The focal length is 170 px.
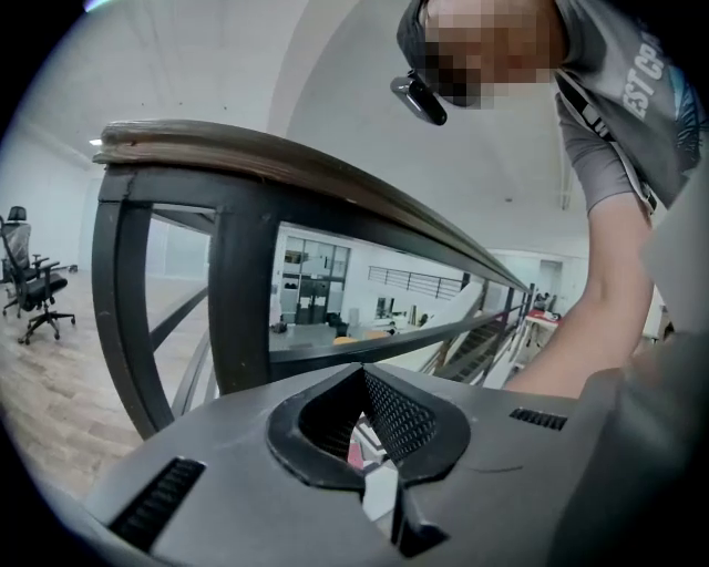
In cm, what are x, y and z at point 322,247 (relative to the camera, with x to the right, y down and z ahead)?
(-185.0, -182.8, 868.9)

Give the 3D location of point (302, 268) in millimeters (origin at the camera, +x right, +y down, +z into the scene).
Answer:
(-2791, -679, 8286)

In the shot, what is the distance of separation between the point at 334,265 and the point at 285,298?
10.315 ft

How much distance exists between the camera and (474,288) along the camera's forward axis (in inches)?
174.69

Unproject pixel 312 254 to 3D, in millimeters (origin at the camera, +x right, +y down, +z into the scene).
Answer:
(-2326, -1441, 8470)

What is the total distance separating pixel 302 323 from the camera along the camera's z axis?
8672 mm

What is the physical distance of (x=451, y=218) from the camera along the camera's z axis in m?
5.431

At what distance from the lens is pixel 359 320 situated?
10303mm

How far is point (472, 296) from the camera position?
437.1 centimetres

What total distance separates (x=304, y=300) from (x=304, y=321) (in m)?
1.180

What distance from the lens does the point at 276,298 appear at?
7.361 m

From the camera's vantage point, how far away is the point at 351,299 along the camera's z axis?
988.4 centimetres

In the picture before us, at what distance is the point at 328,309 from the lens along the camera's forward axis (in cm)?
937.2

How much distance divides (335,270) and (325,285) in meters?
0.976

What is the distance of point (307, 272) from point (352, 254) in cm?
278.0

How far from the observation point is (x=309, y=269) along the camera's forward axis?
8481 mm
